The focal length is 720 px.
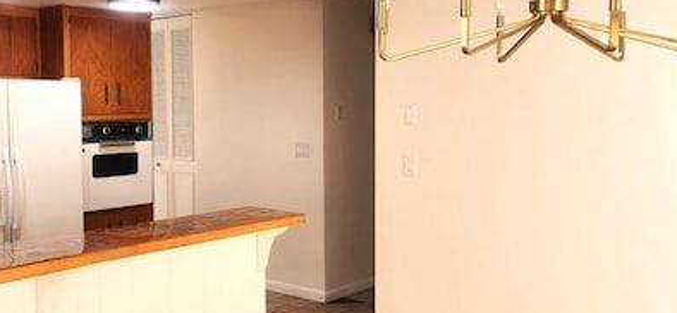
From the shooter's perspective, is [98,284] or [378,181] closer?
[98,284]

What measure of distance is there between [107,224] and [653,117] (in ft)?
10.9

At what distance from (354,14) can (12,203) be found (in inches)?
107

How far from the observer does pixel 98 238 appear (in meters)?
2.36

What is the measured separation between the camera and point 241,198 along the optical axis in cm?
554

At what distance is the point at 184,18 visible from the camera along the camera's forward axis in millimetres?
5803

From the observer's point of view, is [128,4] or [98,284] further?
[128,4]

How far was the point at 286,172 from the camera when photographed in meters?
5.26

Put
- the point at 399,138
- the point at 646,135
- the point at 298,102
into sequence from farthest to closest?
the point at 298,102, the point at 399,138, the point at 646,135

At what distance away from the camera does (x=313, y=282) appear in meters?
5.25

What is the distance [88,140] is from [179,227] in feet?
7.33

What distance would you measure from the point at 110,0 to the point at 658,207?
10.2ft

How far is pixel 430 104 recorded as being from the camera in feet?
12.1

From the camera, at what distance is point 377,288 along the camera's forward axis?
399cm

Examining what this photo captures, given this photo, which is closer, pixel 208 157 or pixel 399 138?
pixel 399 138

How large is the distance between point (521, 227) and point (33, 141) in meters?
2.69

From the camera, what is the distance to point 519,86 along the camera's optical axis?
3393 mm

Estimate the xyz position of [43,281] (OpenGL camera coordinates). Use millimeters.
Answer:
(-884, -374, -2099)

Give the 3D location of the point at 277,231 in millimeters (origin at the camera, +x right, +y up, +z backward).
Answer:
(-246, -299, -2868)

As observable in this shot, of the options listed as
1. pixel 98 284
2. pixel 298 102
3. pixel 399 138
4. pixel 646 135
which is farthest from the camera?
pixel 298 102

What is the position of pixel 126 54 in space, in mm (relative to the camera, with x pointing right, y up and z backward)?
(-1461, 703, -4821)

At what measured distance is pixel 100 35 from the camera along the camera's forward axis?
15.2 ft

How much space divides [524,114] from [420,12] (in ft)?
2.49
